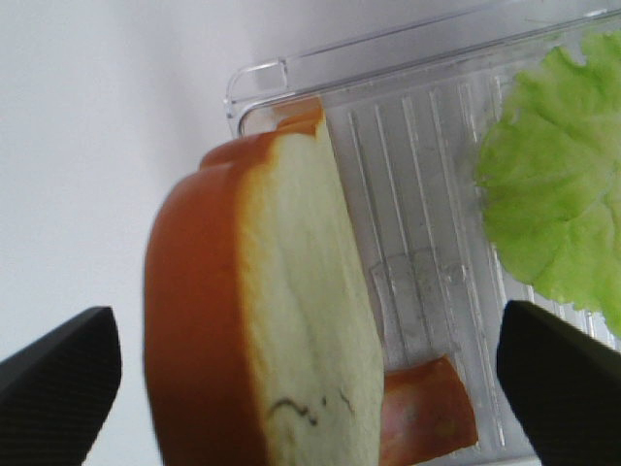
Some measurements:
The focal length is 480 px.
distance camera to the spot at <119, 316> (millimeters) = 217
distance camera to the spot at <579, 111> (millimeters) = 163
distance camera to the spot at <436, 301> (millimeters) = 208
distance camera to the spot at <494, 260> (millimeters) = 203
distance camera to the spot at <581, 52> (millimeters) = 157
